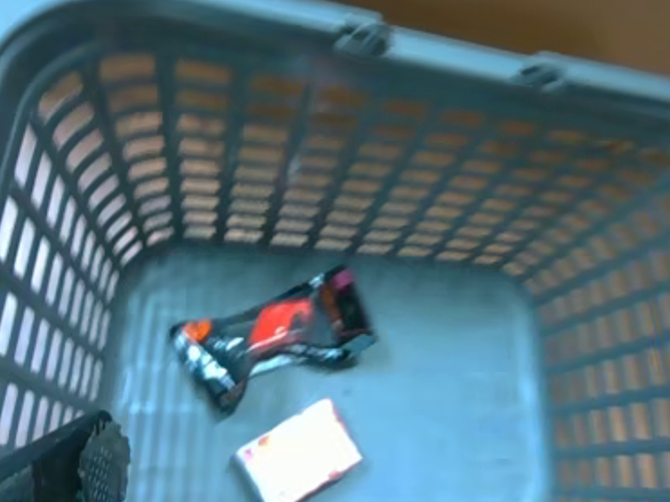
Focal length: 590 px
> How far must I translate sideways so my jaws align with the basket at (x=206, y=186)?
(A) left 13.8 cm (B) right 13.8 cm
(A) left 13.8 cm
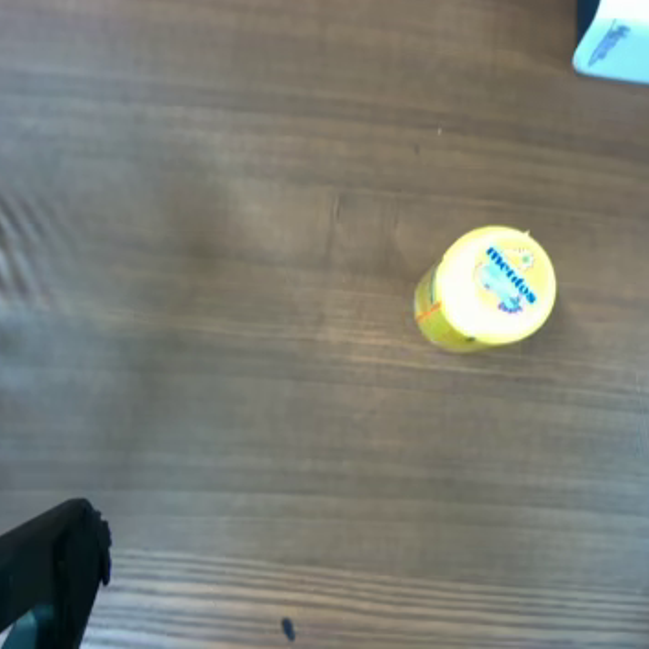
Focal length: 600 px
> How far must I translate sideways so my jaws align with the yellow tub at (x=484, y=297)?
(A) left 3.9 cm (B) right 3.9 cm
(B) right 3.9 cm
